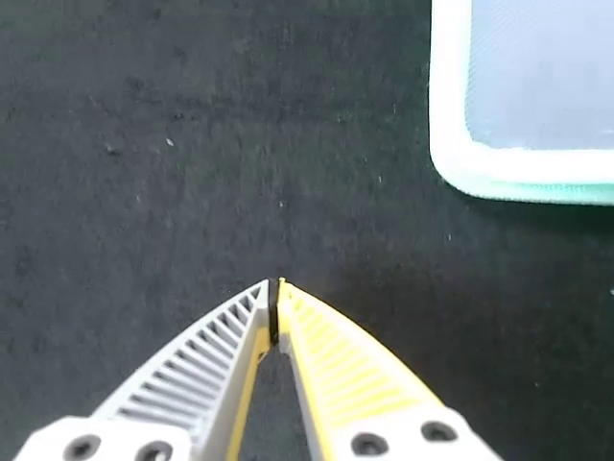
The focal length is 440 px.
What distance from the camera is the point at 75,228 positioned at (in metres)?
0.188

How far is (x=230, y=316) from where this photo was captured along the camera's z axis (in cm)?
11.2

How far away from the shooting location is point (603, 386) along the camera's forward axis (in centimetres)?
13.8

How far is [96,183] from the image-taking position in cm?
19.2

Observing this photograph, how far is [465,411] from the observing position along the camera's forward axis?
0.471 feet

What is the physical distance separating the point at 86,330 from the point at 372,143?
13.6cm

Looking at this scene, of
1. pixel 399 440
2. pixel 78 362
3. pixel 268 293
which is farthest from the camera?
pixel 78 362

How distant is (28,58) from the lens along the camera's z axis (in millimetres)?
220

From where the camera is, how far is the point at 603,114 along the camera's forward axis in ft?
0.534

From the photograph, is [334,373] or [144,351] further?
[144,351]

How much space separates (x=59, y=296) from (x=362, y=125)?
5.63 inches

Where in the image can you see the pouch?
(517,178)

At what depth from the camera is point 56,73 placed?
213mm

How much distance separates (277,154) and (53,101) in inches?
4.57

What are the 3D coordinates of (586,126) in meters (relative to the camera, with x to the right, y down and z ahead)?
(0.107, -0.037, 0.162)

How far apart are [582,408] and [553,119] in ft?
0.332

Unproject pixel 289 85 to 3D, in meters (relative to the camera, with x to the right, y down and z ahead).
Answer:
(-0.003, -0.060, 0.189)

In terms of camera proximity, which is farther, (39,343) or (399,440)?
(39,343)
